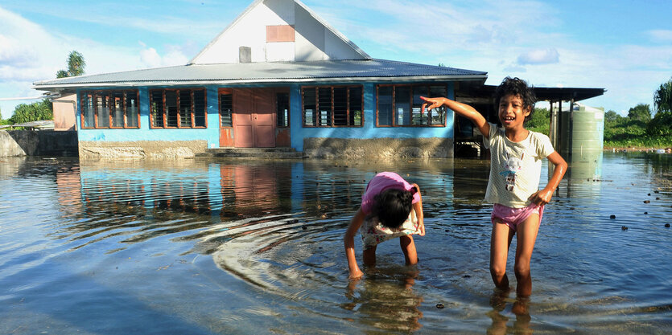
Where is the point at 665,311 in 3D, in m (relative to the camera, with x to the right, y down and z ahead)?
(2.01, 0.88, 2.81)

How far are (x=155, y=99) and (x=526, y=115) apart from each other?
64.5 feet

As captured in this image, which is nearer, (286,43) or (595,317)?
(595,317)

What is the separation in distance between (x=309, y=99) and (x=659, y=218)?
15250 mm

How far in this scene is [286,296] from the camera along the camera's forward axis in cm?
310

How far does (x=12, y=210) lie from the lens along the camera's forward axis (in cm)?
662

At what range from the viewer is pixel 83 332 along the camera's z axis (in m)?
2.56

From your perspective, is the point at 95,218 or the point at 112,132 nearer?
the point at 95,218

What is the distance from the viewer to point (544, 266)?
3.79 meters

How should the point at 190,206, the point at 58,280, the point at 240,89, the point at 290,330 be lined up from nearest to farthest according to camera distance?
1. the point at 290,330
2. the point at 58,280
3. the point at 190,206
4. the point at 240,89

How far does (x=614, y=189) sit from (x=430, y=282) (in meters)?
6.95

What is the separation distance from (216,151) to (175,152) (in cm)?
208

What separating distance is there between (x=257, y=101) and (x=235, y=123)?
1.39 m

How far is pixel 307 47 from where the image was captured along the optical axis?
871 inches

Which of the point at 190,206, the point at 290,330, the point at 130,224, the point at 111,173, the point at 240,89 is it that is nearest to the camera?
the point at 290,330

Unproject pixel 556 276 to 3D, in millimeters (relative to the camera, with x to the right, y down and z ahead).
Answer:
(1684, 836, 3512)

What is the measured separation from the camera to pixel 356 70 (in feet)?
63.6

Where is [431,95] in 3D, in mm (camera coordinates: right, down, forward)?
(3866, -2924, 18562)

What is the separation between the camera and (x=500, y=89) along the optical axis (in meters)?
3.33

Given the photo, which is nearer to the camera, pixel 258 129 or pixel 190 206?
pixel 190 206

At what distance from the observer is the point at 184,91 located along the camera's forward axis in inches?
794

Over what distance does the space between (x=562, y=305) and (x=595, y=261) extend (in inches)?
49.1

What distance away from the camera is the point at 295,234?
16.3ft
